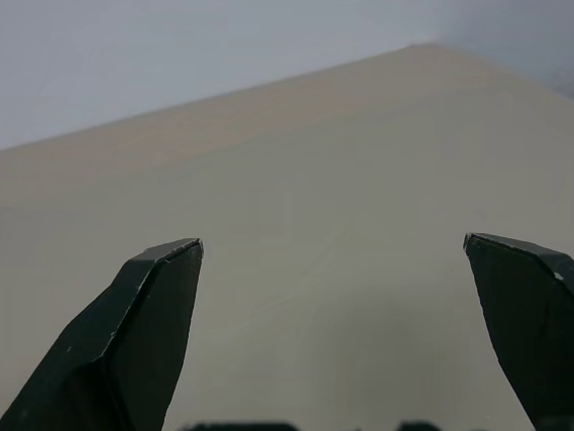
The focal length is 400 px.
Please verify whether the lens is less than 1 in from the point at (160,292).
no
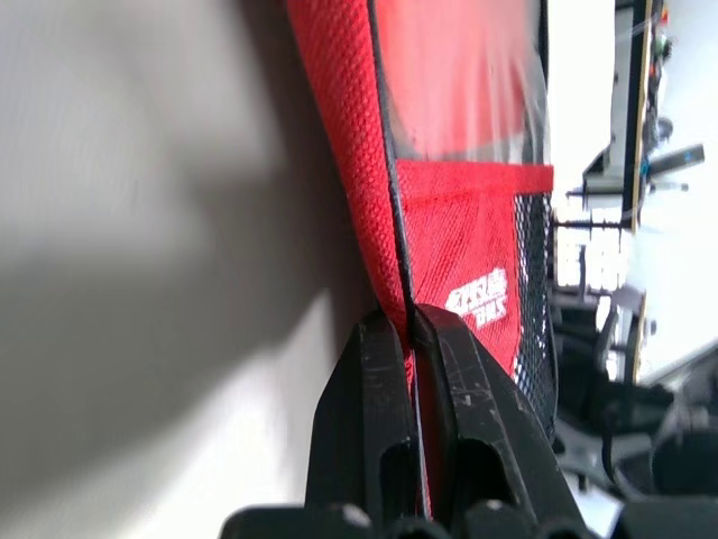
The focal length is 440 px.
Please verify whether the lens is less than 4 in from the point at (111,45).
yes
